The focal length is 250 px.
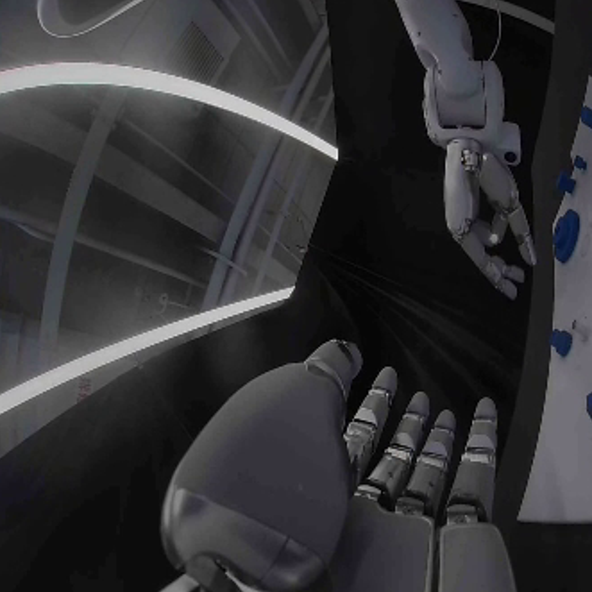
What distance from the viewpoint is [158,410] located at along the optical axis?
0.688 metres

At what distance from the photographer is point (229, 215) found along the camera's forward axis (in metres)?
2.722

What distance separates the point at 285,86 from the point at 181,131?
4.252 feet

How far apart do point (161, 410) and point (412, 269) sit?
4.058ft

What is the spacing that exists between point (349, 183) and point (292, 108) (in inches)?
70.58

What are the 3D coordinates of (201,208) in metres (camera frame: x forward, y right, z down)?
(2.397, -0.964, -0.739)

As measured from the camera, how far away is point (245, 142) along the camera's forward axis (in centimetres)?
259.8

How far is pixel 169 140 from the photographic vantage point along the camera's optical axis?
6.446 ft

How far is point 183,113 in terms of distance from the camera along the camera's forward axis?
6.518 feet

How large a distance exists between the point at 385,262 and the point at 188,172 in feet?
6.432

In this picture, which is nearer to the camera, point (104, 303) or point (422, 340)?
point (422, 340)

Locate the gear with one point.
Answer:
(567, 238)

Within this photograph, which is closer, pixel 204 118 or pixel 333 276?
pixel 333 276

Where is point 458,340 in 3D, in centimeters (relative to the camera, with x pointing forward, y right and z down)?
(94.7, 73.0, 13.8)

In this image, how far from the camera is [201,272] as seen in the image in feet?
8.543

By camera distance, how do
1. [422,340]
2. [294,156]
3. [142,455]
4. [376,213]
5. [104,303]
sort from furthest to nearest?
[294,156] > [104,303] > [376,213] > [422,340] > [142,455]

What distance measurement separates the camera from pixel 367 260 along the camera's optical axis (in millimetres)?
1380

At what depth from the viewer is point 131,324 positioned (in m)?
2.155
